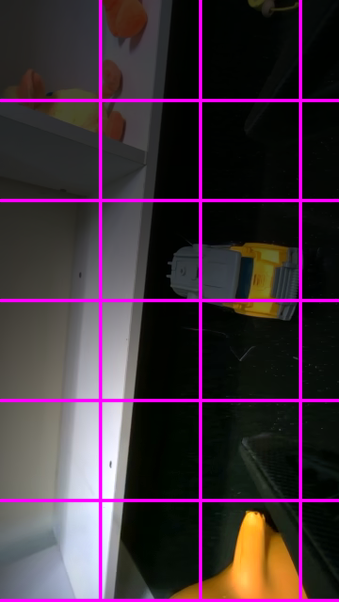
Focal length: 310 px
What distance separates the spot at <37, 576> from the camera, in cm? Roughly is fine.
approximately 42 cm

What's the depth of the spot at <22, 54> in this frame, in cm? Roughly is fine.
approximately 34 cm

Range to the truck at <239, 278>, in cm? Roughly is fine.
approximately 23 cm

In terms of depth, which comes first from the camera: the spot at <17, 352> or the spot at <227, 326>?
the spot at <227, 326>

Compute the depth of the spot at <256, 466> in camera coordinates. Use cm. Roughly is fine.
approximately 9 cm

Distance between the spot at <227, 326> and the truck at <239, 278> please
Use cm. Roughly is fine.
approximately 9 cm

